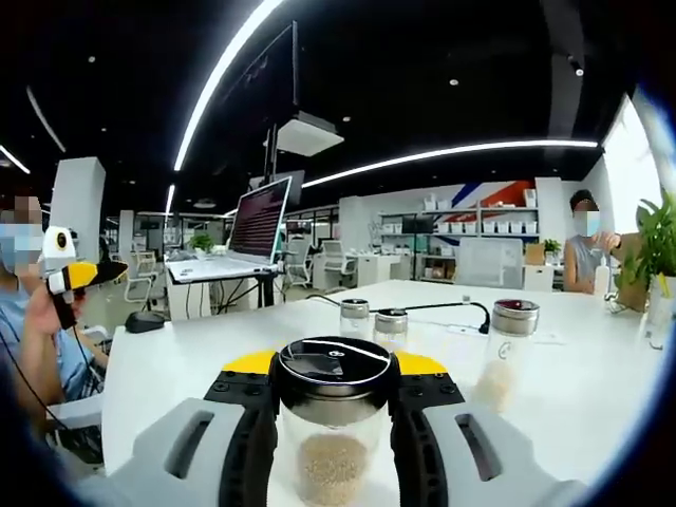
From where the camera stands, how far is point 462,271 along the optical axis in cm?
125.0

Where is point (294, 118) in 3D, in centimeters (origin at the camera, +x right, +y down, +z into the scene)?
(-56.9, -182.2, 258.9)

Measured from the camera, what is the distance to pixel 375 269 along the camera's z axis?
3.477 metres

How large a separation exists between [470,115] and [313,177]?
363.5cm

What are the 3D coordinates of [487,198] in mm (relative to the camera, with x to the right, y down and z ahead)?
(3501, -1278, 4183)

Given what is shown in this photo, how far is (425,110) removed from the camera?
8.774 ft

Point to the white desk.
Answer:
(592, 391)

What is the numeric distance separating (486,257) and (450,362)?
1161 millimetres

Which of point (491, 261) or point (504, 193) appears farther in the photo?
point (504, 193)

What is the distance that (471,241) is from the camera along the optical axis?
1.244m

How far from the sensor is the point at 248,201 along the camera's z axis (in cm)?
74.3

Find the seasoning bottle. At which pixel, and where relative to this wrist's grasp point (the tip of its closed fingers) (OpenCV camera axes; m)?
(333,423), offset (-0.013, 0.020, -0.049)

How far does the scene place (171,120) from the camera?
7.618 ft

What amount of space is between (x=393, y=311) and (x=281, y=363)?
233mm

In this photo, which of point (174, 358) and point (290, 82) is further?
point (290, 82)

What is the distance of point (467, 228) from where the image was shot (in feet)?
14.554

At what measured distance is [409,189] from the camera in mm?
5561

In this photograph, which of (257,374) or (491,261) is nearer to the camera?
(257,374)

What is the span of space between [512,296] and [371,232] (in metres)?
5.086
